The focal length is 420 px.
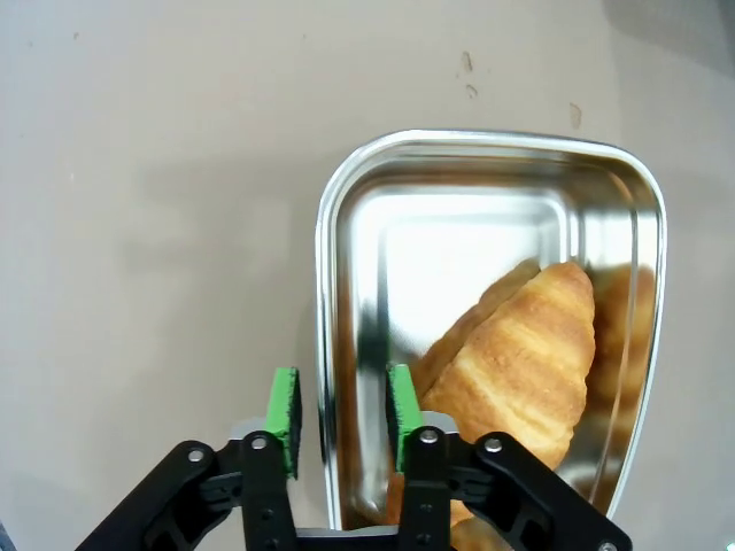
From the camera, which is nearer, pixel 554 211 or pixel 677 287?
pixel 554 211

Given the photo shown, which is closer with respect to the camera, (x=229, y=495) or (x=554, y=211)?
(x=229, y=495)

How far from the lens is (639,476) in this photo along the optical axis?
8.49 inches

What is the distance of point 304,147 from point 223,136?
36 millimetres

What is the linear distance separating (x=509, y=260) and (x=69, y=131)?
0.704ft

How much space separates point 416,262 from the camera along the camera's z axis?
6.87 inches

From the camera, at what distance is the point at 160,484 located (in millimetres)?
83

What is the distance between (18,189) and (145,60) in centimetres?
9.2

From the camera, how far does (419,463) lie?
0.095m

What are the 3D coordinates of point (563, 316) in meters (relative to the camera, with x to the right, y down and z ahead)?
(0.076, 0.014, 0.149)

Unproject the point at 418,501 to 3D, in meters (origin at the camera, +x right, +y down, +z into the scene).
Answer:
(0.011, 0.048, 0.082)

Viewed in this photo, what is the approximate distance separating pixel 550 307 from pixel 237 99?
0.505ft

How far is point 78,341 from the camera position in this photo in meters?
0.170

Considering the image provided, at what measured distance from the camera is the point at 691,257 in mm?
194

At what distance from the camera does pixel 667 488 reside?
0.731ft

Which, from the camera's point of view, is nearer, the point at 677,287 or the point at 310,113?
the point at 310,113

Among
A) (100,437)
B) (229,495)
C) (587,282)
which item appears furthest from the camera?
(100,437)

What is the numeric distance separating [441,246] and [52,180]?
7.35 inches

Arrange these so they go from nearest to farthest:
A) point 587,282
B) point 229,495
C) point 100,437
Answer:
point 229,495
point 587,282
point 100,437

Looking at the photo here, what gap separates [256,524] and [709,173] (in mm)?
282

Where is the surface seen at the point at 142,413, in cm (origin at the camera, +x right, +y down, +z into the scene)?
(-11.1, 6.6, 17.9)

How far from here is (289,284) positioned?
0.176 metres

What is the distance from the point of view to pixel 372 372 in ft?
0.591
